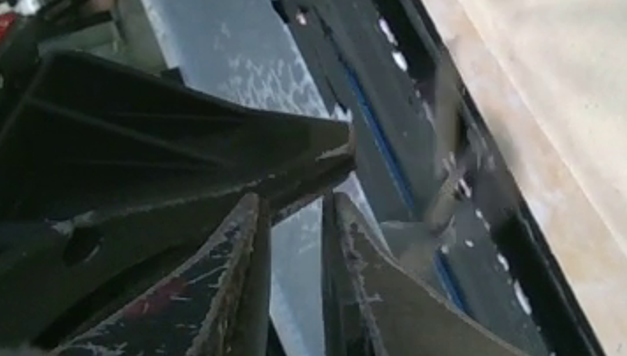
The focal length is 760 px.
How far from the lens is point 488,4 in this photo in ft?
0.92

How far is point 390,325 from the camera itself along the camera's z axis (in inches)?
3.34

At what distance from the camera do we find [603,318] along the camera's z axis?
0.30 meters

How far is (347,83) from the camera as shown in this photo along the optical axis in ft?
1.43

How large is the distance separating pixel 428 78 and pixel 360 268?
0.27 metres

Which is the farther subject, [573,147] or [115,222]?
[573,147]

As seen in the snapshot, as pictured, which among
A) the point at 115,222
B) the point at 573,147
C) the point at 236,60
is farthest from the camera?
the point at 236,60

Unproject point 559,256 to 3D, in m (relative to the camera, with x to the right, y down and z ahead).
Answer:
(0.099, 0.031, 0.310)

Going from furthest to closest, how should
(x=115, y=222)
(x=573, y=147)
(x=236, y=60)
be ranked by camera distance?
1. (x=236, y=60)
2. (x=573, y=147)
3. (x=115, y=222)

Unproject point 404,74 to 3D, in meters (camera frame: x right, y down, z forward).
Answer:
(0.045, -0.052, 0.378)

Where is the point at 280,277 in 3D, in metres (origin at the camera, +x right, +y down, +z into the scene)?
(-0.032, 0.096, 0.765)

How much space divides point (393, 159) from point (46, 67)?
0.26m

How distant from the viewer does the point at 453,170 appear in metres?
0.37

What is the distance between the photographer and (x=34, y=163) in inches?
6.76

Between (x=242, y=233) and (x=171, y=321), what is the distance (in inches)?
1.29

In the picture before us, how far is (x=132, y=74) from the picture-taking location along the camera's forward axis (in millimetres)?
193

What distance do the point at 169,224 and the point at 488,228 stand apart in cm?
22.3

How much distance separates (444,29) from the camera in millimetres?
326

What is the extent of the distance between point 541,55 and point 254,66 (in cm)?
35.7

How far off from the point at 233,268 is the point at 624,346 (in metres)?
0.23

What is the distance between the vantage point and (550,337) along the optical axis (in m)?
0.35
